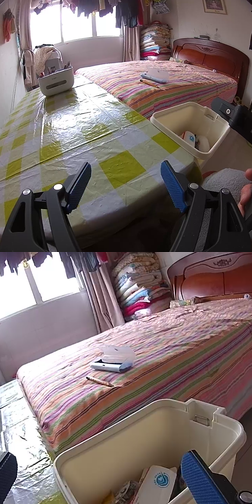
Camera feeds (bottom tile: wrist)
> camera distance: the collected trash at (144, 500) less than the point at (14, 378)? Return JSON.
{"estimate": true}
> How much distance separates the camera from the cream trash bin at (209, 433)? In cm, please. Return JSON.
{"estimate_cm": 28.1}
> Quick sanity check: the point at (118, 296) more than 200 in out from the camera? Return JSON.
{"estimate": false}
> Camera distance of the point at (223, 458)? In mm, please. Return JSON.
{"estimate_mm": 190}
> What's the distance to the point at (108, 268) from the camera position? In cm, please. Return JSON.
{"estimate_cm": 289.1}
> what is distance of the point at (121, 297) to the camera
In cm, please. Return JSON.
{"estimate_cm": 290.4}
